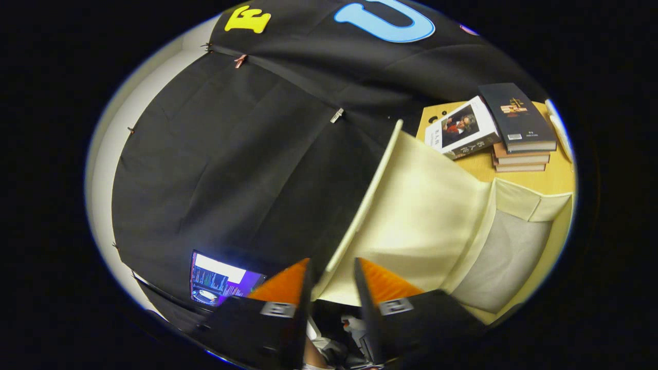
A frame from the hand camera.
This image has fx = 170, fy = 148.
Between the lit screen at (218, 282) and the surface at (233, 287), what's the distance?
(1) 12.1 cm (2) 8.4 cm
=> (2)
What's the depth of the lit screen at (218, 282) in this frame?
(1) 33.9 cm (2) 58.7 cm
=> (2)
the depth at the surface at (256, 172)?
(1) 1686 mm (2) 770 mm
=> (2)
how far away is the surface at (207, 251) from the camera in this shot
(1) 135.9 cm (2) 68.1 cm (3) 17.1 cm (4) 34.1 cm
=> (2)
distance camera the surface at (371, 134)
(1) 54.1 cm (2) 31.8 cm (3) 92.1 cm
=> (3)
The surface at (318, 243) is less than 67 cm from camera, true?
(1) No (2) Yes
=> (1)
